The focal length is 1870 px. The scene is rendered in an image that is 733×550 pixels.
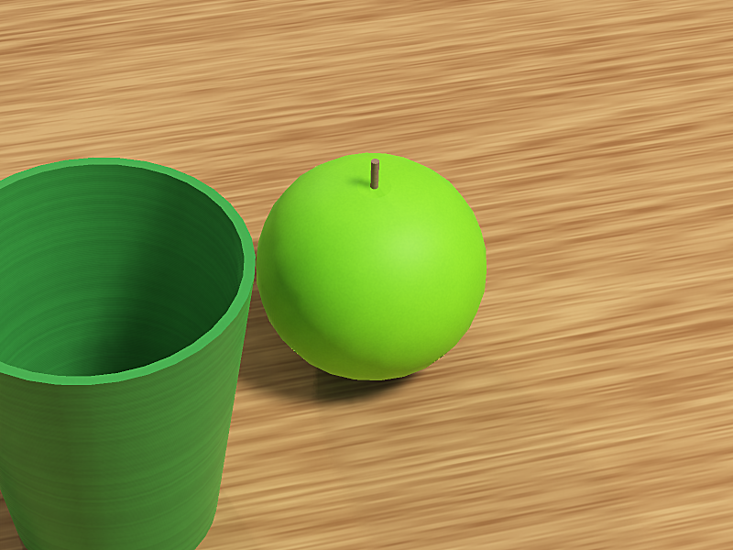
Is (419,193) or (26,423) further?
(419,193)

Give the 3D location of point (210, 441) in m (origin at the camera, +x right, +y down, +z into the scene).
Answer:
(-0.043, 0.046, 0.517)

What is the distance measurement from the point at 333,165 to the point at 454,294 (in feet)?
0.187

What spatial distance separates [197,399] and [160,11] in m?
0.293

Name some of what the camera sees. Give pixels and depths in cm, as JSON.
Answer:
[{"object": "cup", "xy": [112, 308], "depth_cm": 55.8}]

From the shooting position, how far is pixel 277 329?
58.8 centimetres

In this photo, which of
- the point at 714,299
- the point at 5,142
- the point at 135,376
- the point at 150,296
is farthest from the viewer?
the point at 5,142

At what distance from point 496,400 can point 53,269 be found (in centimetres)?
15.1

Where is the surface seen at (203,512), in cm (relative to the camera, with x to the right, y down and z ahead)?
(-4.7, 6.9, 54.5)

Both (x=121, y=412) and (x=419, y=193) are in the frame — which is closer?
(x=121, y=412)

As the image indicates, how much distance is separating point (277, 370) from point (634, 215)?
0.148m

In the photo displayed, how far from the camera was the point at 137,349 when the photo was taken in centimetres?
56.6

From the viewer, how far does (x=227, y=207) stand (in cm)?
51.6

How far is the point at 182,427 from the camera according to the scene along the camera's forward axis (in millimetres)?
498

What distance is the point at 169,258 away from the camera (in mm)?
542

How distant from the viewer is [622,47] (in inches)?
29.09

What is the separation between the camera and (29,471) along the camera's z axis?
0.505 m

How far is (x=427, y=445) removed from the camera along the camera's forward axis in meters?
0.586
